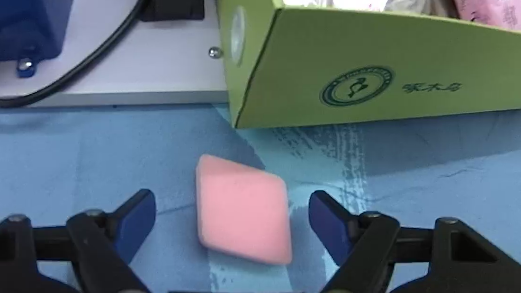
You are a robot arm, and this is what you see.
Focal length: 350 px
Point to a green box.
(391, 79)
Where in the image can you see a pink sponge?
(243, 214)
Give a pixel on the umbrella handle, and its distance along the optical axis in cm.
not in view
